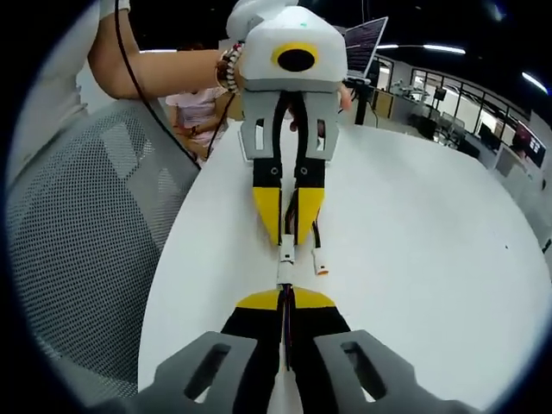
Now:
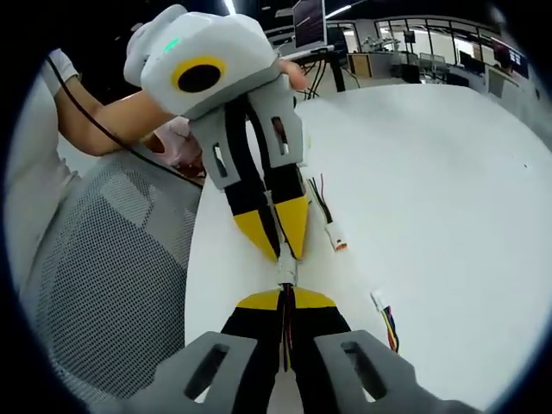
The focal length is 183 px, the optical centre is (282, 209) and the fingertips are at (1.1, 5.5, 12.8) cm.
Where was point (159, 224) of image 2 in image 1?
[142, 186]
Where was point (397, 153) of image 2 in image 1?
[394, 201]
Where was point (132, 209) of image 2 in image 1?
[122, 159]
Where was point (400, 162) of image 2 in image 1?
[395, 210]
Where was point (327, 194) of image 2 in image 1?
[321, 219]
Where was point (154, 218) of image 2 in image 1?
[137, 178]
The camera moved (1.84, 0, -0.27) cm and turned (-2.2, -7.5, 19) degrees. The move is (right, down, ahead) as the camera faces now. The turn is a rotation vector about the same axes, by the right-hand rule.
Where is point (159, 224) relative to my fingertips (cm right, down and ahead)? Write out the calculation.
In image 1: (142, 186)
Lens distortion: too large to triangulate
Depth ≈ 21.7 cm
Right of the camera ≈ -17.5 cm
Down from the camera ≈ 2.1 cm
From the fingertips = (right, down, depth) − fingertips = (-17.5, 2.1, 21.7) − (1.1, 5.5, 12.8) = (-18.6, -3.4, 8.9) cm
Between the fingers? no
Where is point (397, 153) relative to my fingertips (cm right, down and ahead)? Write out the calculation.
In image 1: (394, 201)
Lens distortion: too large to triangulate
Depth ≈ 19.9 cm
Right of the camera ≈ 15.1 cm
Down from the camera ≈ -7.4 cm
From the fingertips = (right, down, depth) − fingertips = (15.1, -7.4, 19.9) − (1.1, 5.5, 12.8) = (14.0, -12.9, 7.1) cm
Between the fingers? no
